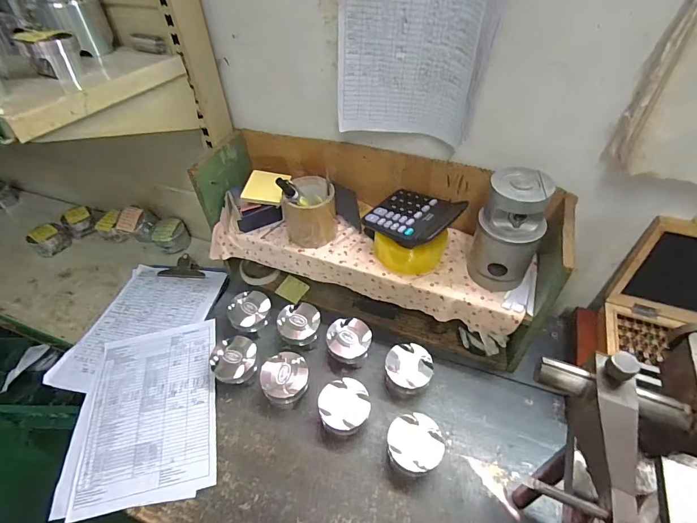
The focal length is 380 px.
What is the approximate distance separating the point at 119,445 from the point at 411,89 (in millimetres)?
709

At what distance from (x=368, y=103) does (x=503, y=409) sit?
0.549 m

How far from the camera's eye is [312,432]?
612 mm

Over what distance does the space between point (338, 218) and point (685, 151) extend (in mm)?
501

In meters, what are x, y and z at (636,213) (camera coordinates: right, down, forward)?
(0.452, -0.075, 0.590)

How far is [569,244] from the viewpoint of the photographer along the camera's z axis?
1.632 feet

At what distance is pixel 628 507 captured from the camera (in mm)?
245

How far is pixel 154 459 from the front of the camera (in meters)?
0.583

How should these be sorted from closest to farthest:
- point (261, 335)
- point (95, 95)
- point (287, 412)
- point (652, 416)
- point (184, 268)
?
point (652, 416) → point (95, 95) → point (287, 412) → point (261, 335) → point (184, 268)

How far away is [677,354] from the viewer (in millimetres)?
330

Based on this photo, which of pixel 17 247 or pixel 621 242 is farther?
pixel 17 247

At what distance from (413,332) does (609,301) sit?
0.351 m

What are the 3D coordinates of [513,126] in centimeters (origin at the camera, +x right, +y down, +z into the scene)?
(24.6, -20.0, 55.9)

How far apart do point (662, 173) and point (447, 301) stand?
0.323 m

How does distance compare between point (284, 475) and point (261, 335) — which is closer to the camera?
point (284, 475)

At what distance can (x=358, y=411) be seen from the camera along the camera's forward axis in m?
0.591

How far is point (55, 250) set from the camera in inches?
35.72

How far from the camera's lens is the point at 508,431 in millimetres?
614

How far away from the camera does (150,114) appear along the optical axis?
22.37 inches

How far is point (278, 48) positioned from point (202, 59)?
125 mm

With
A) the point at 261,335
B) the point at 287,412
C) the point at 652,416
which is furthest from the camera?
the point at 261,335

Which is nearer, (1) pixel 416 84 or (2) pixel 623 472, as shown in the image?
(2) pixel 623 472

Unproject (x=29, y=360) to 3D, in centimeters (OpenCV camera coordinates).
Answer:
(-73.8, 23.0, 87.1)
